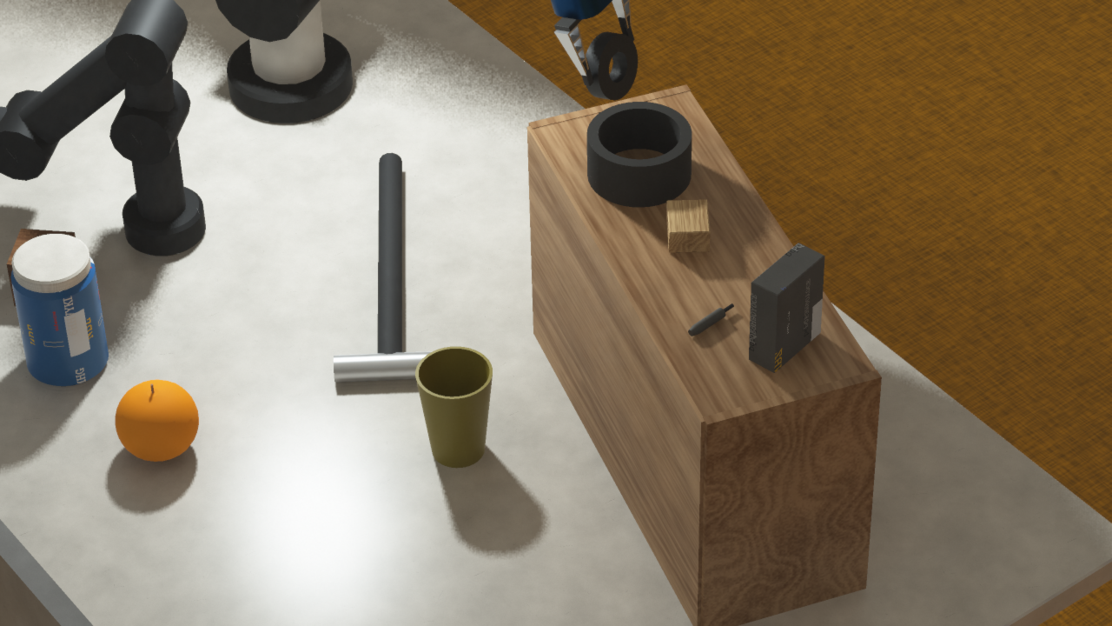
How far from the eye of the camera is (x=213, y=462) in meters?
2.899

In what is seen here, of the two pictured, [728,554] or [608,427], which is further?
[608,427]

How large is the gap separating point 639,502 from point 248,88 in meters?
0.767

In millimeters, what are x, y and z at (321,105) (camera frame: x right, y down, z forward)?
(-257, -227, 3289)

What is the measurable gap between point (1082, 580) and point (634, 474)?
1.393ft

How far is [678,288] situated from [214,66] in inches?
35.17

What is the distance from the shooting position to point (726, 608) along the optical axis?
8.878 ft

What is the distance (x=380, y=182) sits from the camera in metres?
3.183

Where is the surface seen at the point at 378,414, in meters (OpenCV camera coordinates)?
(-0.174, 0.099, 2.945)

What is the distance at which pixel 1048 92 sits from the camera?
14.514ft

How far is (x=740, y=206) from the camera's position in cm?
276.0

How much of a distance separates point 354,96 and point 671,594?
0.828 metres

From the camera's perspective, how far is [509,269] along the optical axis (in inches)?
122.21

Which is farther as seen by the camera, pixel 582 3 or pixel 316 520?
pixel 582 3

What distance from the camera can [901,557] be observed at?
2787 millimetres

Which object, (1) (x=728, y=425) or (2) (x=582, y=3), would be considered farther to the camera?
(2) (x=582, y=3)

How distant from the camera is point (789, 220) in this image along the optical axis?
4.215 m

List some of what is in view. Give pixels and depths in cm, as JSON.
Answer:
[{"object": "jar", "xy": [59, 309], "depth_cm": 291.0}, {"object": "box", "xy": [786, 307], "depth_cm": 255.3}]
